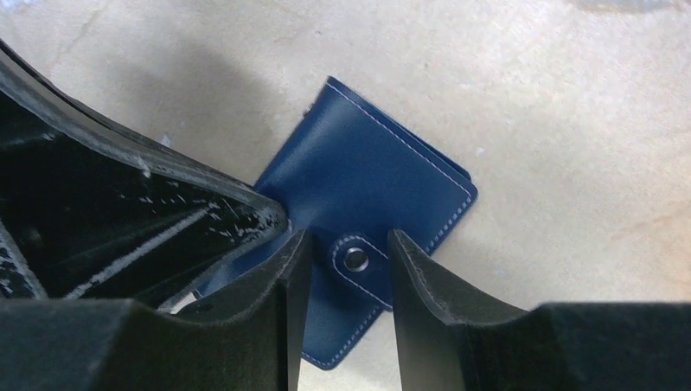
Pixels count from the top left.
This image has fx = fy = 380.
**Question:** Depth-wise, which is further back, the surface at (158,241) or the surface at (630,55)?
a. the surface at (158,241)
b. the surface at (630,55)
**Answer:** b.

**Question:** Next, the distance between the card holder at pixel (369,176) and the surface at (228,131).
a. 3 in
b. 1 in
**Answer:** a.

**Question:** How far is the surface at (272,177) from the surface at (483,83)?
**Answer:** 4 in

